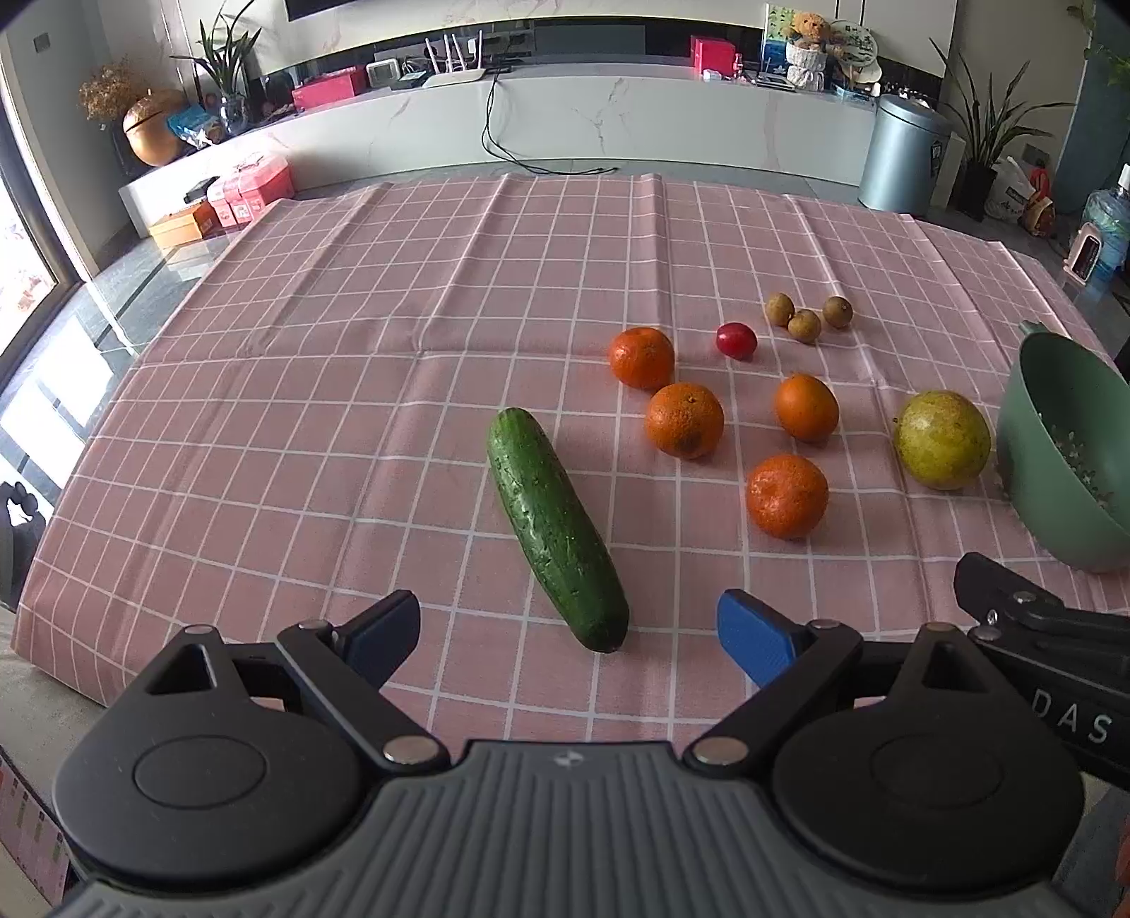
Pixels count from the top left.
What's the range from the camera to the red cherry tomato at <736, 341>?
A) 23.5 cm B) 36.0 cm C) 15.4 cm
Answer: B
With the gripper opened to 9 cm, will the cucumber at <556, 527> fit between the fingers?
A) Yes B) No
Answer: A
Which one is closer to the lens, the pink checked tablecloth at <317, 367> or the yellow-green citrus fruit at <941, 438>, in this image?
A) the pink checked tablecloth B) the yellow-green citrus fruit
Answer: B
